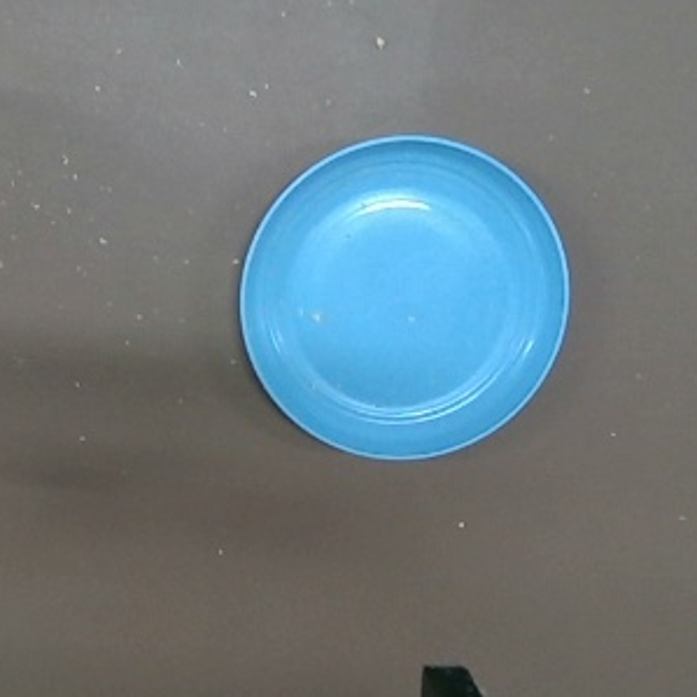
Q1. Not the length, the width: how wide is the blue plate?
A1. 7.8 inches

Q2. How far from the camera would you say the blue plate is?
A2. 22.1 inches

